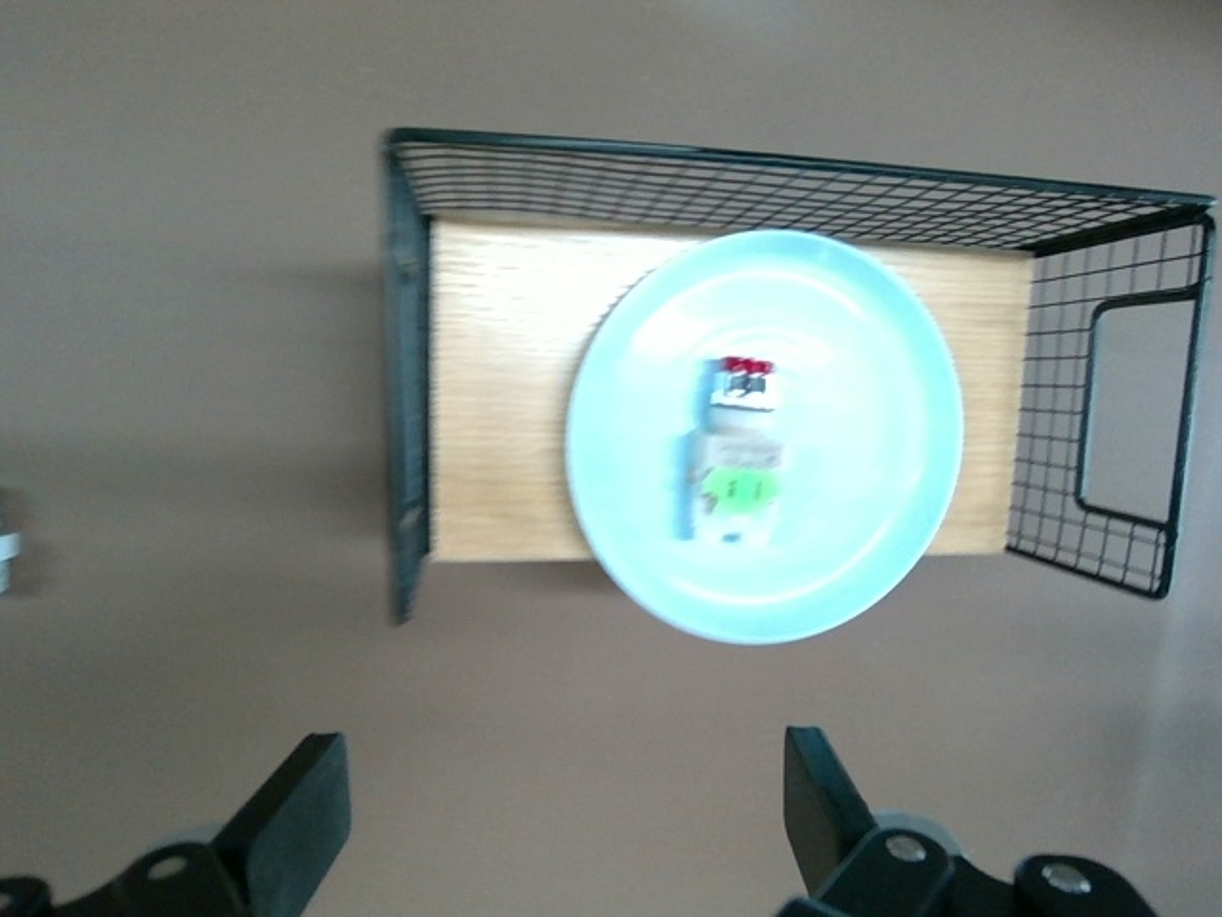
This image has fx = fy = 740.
estimated width of the plate (m)	0.185
